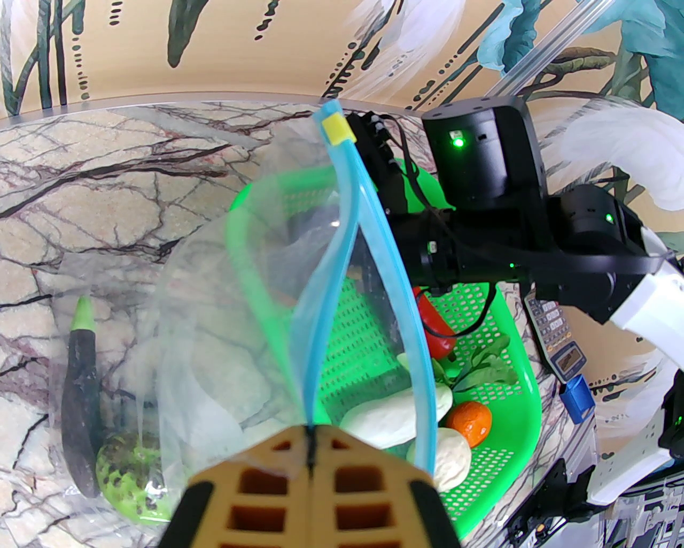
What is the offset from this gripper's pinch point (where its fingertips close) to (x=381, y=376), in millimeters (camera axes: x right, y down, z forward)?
(80, 74, 273)

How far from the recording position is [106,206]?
0.315m

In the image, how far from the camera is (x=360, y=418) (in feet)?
0.972

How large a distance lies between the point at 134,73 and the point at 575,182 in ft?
2.642

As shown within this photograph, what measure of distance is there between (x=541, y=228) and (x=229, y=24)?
0.401 m

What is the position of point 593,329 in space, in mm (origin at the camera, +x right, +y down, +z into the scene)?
(605, 141, 562)

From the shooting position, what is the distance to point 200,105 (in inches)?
16.37

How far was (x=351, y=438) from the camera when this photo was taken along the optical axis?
3.14 inches

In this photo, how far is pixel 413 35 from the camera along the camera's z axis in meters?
0.458

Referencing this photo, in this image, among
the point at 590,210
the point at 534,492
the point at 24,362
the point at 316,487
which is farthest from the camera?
the point at 534,492

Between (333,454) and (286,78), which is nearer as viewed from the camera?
(333,454)

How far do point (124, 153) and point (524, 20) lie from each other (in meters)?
0.704

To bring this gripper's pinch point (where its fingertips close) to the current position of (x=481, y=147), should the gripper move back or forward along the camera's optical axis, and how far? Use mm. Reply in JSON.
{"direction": "forward", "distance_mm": 78}

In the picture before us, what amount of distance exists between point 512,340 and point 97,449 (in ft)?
1.391

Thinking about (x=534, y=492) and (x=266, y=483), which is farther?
(x=534, y=492)

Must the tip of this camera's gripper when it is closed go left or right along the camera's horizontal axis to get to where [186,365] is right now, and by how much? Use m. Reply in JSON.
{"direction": "left", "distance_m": 0.103}

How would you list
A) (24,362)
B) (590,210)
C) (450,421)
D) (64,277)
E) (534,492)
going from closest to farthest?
1. (590,210)
2. (24,362)
3. (64,277)
4. (450,421)
5. (534,492)

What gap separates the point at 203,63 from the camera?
1.313ft

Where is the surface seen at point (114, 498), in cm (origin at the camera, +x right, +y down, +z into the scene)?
(-15.0, 17.8, 19.1)

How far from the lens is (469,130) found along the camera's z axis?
0.549ft

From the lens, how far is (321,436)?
8.1 cm

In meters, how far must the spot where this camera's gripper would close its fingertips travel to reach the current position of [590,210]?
0.200

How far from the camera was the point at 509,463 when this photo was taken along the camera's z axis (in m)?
0.291

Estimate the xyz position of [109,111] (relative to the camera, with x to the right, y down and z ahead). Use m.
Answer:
(-0.249, -0.189, 0.356)

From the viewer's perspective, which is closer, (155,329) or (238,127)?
(155,329)

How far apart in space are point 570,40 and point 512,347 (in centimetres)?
65.9
